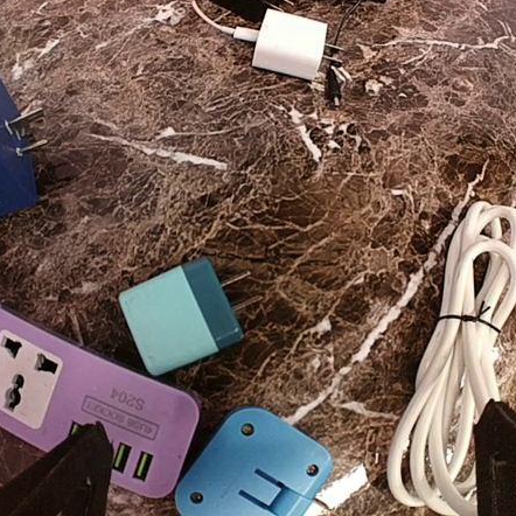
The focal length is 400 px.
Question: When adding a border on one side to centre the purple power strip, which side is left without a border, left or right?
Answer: Right.

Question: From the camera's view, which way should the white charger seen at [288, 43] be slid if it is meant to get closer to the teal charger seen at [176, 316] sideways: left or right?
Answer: Left.

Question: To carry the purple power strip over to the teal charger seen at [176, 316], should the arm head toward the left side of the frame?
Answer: No.

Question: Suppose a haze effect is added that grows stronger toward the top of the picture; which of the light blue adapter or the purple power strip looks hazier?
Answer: The purple power strip.

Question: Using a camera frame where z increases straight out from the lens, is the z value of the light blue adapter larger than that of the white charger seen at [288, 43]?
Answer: No.

